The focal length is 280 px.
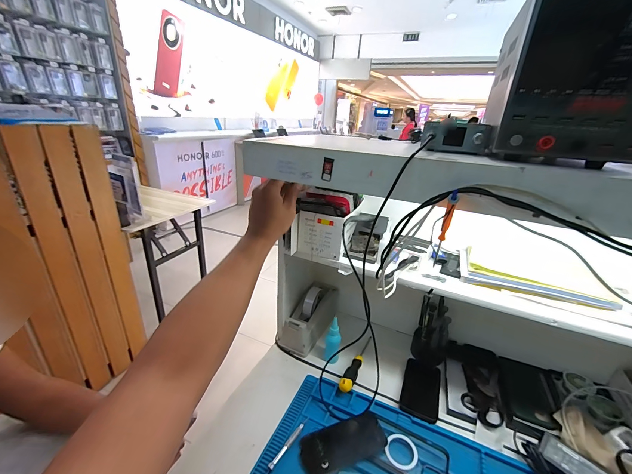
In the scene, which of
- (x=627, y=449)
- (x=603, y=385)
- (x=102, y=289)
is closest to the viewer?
(x=627, y=449)

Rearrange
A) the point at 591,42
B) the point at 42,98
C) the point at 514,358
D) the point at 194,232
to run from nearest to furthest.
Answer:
the point at 591,42
the point at 514,358
the point at 194,232
the point at 42,98

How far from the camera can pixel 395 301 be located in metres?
0.77

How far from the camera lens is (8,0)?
164.5cm

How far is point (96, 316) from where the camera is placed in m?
1.30

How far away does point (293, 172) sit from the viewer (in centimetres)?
41.9

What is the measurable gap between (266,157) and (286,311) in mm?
407

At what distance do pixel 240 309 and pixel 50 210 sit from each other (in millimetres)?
1102

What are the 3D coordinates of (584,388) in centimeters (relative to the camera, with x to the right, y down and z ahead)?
(56.2, 31.5, 58.3)

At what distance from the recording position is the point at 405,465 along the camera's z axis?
47.4 centimetres

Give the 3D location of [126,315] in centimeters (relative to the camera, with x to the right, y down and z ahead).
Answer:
(-96.8, 39.8, 142.9)

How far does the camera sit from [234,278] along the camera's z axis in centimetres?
42.1

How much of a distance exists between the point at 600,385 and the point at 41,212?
5.644 ft

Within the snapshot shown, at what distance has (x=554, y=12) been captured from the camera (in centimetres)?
27.9

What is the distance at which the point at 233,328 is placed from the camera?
40.5 centimetres

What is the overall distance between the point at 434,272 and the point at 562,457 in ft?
1.19

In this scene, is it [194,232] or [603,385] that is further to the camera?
[194,232]

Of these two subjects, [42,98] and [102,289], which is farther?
[42,98]

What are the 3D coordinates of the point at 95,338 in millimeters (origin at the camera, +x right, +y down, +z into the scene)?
(-1017, 469, 1293)

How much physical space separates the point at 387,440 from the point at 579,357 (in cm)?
51.1

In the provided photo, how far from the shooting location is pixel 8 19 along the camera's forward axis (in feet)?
5.55

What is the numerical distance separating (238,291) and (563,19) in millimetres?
496

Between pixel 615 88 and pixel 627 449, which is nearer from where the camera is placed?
pixel 615 88
